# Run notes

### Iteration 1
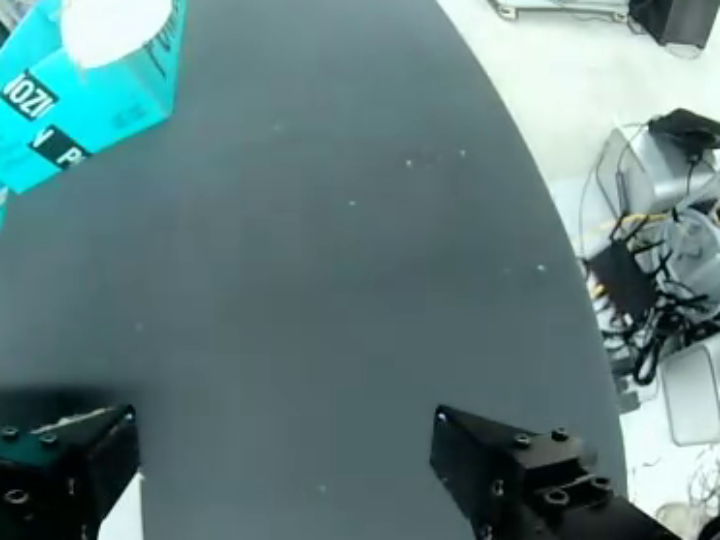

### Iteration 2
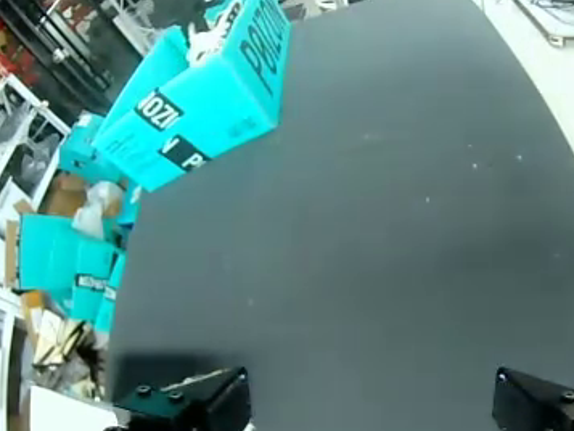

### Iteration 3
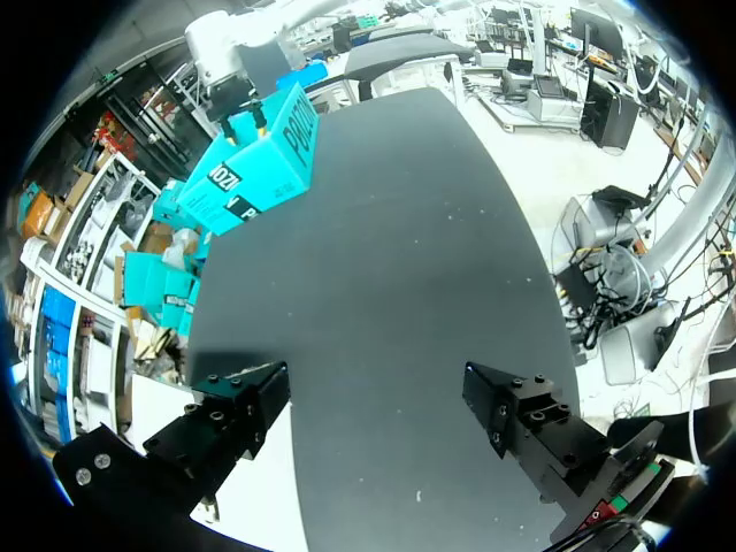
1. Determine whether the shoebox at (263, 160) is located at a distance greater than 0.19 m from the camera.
Yes
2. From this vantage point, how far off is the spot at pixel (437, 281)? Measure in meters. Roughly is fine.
0.31 m
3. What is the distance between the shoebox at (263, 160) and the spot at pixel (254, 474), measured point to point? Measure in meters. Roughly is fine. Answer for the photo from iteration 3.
0.54 m
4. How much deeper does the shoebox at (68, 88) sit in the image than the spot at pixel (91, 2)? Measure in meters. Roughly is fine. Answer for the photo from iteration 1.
0.13 m
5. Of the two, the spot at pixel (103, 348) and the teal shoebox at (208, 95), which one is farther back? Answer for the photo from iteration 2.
The spot at pixel (103, 348)
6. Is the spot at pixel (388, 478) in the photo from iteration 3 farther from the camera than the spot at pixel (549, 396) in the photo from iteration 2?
Yes
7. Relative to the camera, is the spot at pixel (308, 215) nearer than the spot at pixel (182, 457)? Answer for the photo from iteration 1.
No
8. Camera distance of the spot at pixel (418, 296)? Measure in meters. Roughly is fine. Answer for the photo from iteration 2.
0.28 m
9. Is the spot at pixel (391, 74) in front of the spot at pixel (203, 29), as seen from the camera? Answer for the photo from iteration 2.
Yes
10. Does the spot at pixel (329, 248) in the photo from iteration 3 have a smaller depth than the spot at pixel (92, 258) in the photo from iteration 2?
Yes
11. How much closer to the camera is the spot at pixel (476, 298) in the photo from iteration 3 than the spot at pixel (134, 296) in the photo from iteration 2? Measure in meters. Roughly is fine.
0.21 m
